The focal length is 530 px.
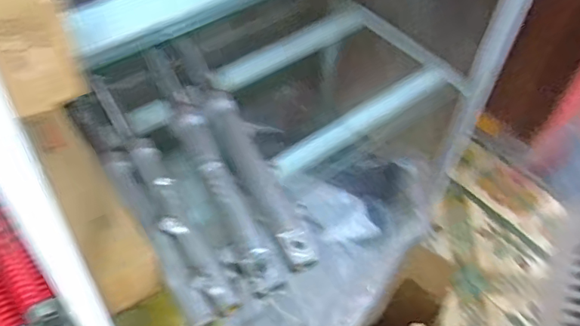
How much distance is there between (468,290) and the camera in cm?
120.3

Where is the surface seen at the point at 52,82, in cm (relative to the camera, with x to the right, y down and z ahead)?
(-15.9, -5.4, 35.3)

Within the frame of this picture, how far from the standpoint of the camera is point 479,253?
1.298 metres

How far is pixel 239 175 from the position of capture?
75.2 cm

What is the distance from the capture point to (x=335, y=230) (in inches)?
41.87

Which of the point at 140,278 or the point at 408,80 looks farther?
the point at 408,80

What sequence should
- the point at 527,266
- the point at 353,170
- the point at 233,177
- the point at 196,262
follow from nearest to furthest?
the point at 196,262
the point at 233,177
the point at 353,170
the point at 527,266

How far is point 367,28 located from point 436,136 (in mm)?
256

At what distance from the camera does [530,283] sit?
4.036ft

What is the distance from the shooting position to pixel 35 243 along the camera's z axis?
1.372ft

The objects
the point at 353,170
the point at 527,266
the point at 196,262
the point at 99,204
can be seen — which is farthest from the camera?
the point at 527,266

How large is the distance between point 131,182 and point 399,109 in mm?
580

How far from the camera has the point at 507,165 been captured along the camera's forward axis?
141.4 centimetres

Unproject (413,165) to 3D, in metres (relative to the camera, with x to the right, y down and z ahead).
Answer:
(0.247, 0.005, 1.053)

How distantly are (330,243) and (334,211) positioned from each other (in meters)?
0.064

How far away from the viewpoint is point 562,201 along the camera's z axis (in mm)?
1375

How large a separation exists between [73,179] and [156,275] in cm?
14.5

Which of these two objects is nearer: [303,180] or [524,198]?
[303,180]

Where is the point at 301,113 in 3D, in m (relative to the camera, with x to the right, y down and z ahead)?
(0.026, -0.112, 1.190)

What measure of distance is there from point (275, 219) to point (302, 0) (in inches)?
20.69

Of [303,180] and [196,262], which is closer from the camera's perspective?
[196,262]

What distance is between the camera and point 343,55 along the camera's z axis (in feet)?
3.627

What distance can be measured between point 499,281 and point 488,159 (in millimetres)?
333
